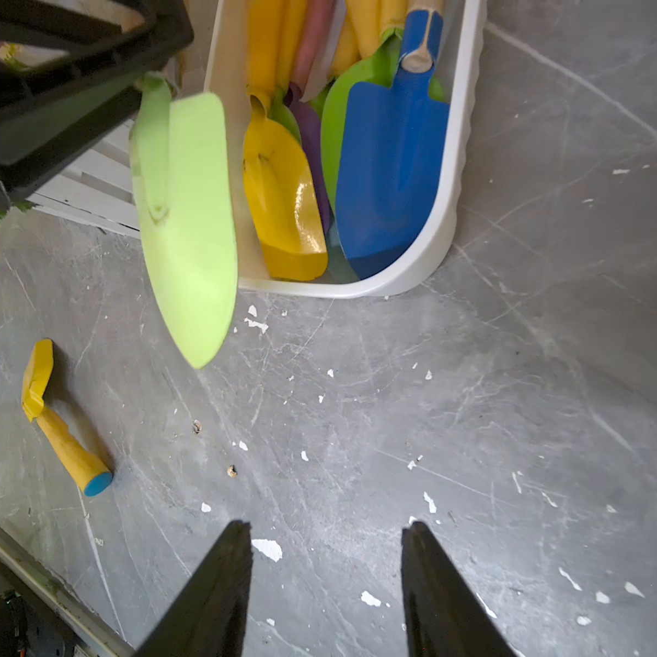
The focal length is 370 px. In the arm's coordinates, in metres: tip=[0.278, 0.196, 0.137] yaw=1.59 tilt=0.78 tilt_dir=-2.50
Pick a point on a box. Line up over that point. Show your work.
Box: pixel (453, 186)
Going straight down, the gripper lands at: (438, 460)
Error right in the image ≈ 0.025 m
Error up in the image ≈ 0.115 m
Image right, in the arm's axes = (cos(yaw), sin(yaw)) = (cos(1.59), sin(1.59)) = (-0.019, 1.000)
Image up, in the arm's axes = (-sin(yaw), cos(yaw)) = (-1.000, -0.019)
Move = error right × image right + error up × image up = 0.025 × (-0.019, 1.000) + 0.115 × (-1.000, -0.019) = (-0.115, 0.023) m
Target = tip + move = (0.278, 0.196) + (-0.115, 0.023) = (0.163, 0.219) m
Length of the move = √((-0.115)² + 0.023²) = 0.117 m
Lined up already (within 0.02 m)? 0.117 ≥ 0.02, so no
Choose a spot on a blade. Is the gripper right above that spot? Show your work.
Blade: pixel (189, 226)
Going straight down, the gripper lands at: (438, 460)
Error right in the image ≈ -0.057 m
Error up in the image ≈ 0.091 m
Image right, in the arm's axes = (cos(yaw), sin(yaw)) = (cos(1.59), sin(1.59)) = (-0.019, 1.000)
Image up, in the arm's axes = (-sin(yaw), cos(yaw)) = (-1.000, -0.019)
Move = error right × image right + error up × image up = -0.057 × (-0.019, 1.000) + 0.091 × (-1.000, -0.019) = (-0.090, -0.059) m
Target = tip + move = (0.278, 0.196) + (-0.090, -0.059) = (0.188, 0.137) m
Length of the move = √((-0.090)² + (-0.059)²) = 0.108 m
Lined up (within 0.02 m)? 0.108 ≥ 0.02, so no
